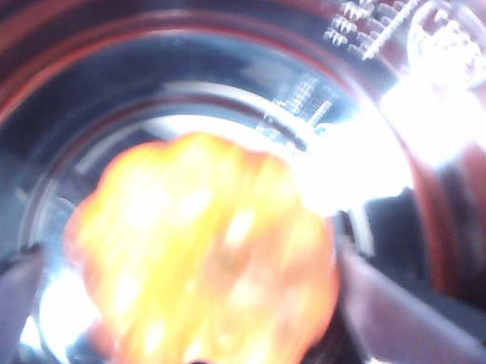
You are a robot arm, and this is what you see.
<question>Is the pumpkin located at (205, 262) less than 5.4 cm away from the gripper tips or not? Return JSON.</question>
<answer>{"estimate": true}</answer>
